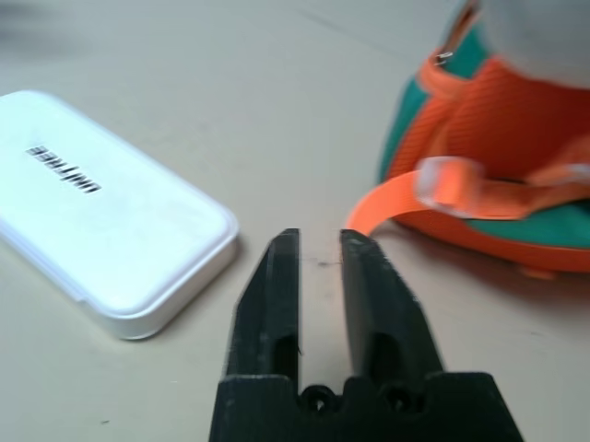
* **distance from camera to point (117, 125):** 27.5 centimeters
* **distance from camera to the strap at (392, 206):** 23.0 centimeters
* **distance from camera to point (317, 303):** 20.2 centimeters
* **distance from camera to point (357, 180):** 27.8 centimeters
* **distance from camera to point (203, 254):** 19.3 centimeters
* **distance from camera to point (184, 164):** 25.8 centimeters
